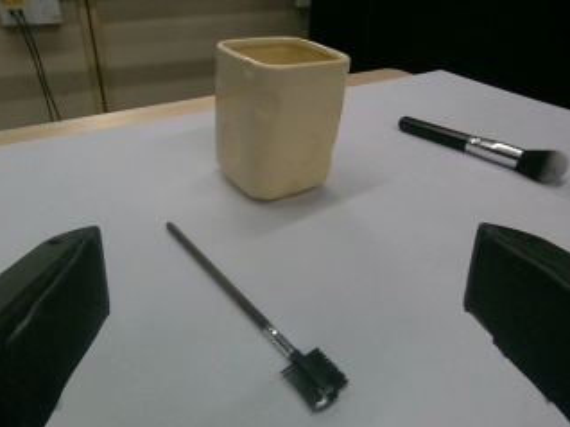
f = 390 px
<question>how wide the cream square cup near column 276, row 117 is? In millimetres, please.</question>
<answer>97</answer>
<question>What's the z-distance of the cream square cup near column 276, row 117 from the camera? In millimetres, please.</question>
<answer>267</answer>
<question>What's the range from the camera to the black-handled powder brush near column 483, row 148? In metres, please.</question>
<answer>0.396</answer>
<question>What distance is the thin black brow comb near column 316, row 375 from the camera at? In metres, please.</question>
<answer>0.189</answer>
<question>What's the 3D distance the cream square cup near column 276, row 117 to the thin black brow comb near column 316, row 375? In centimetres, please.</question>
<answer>16.6</answer>
